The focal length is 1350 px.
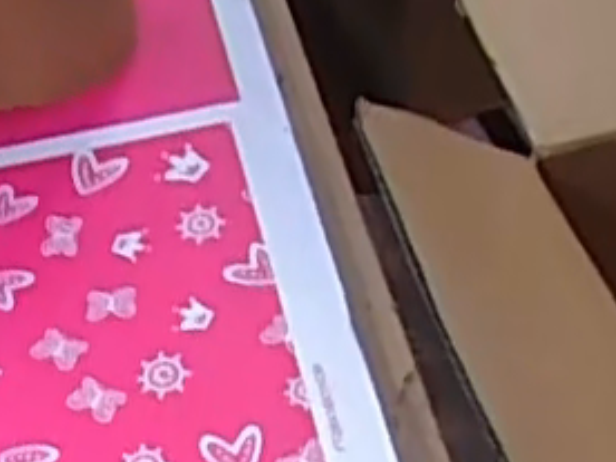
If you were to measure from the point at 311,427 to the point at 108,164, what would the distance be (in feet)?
0.45

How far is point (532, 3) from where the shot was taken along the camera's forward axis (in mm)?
721

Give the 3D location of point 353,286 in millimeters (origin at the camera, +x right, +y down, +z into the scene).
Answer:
(15, 19, 455)

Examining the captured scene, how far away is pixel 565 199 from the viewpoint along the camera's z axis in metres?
0.69

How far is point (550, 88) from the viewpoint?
80.6 cm

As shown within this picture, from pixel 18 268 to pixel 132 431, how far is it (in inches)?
3.10

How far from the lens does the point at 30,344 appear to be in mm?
438

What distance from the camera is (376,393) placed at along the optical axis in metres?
0.42

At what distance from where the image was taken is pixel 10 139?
501 millimetres

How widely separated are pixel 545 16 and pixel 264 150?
0.30 meters

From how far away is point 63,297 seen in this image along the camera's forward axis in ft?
1.47

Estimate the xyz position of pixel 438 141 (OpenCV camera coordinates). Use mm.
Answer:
(59, -40, 616)

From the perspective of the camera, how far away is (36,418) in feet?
1.37

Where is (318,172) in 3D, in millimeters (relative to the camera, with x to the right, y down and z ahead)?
(3, -21, 486)

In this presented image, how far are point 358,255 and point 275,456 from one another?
0.09 metres

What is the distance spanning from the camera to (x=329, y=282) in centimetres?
44.8

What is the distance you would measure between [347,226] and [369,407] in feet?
0.26
